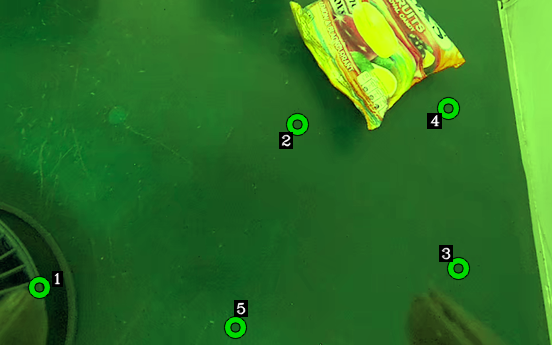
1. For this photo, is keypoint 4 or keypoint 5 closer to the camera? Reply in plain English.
Keypoint 5 is in front.
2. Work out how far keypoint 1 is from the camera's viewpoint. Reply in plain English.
Maybe 19.6 centimetres.
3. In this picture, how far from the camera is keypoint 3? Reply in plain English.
37.3 centimetres.
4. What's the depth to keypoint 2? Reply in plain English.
About 35.7 centimetres.
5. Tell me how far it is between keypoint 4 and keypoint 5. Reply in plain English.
My estimate is 30.3 centimetres.
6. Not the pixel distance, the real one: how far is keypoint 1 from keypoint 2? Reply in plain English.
The distance is about 23.5 centimetres.
